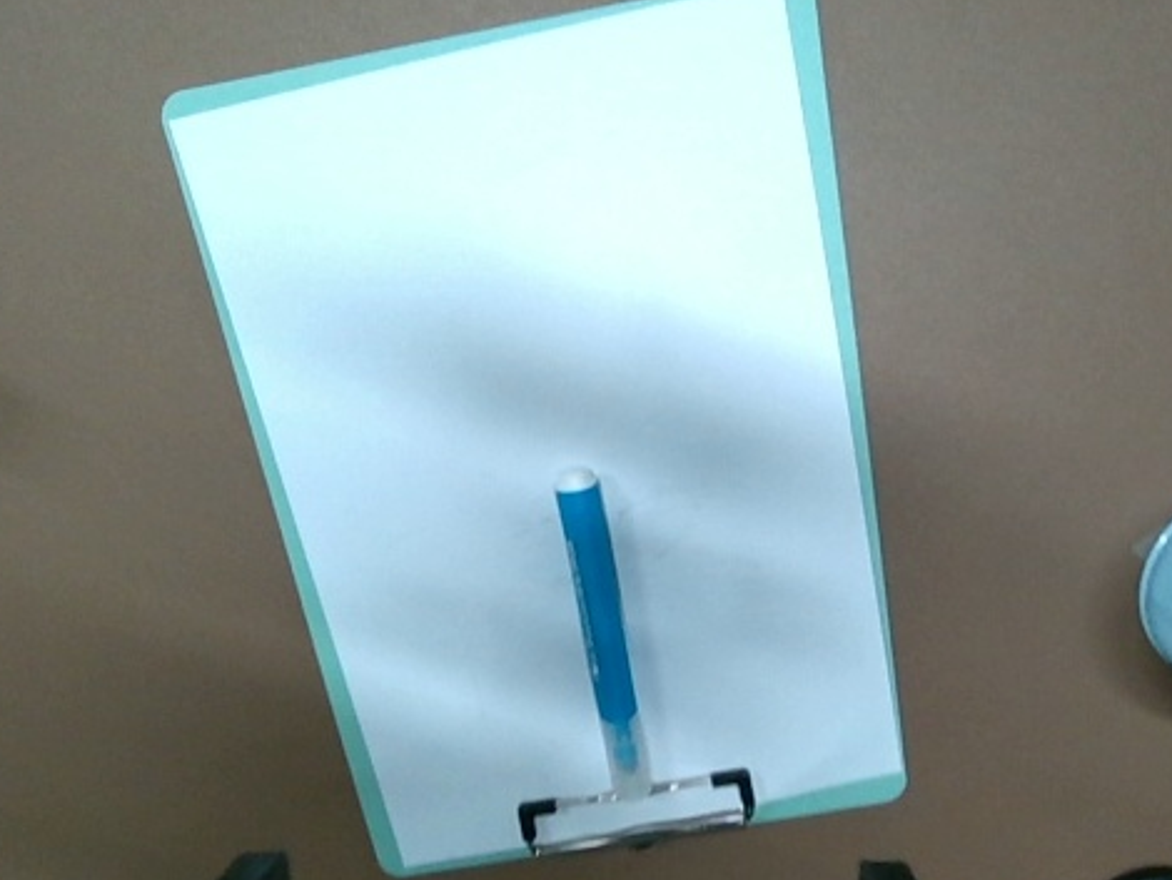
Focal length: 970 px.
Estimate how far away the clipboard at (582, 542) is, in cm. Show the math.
True size ≈ 30.5 cm
Opposite edges: (484, 33), (640, 838)
Size in pixels = √((640 − 484)² + (838 − 33)²) = 820 px
Depth = focal length × true size / size in pixels = 970 × 30.5 / 820 = 36.1 cm
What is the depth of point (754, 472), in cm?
35.9
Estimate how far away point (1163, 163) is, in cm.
33.0
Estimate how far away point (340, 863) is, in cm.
40.8
